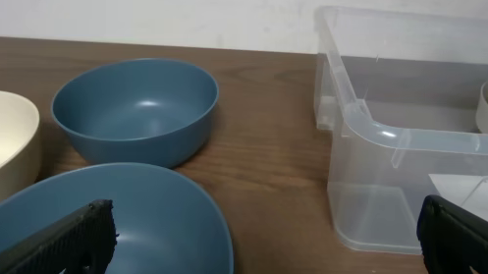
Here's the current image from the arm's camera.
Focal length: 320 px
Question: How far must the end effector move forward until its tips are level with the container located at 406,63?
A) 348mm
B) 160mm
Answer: A

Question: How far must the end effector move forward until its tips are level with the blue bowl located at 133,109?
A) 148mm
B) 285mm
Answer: B

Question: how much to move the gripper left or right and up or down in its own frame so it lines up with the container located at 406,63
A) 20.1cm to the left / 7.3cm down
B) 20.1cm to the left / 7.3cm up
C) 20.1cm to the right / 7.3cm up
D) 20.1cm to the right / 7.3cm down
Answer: D

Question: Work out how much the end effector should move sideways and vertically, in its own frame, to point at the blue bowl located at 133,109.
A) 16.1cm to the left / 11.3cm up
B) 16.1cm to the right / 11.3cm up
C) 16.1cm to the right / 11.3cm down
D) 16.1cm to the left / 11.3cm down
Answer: D

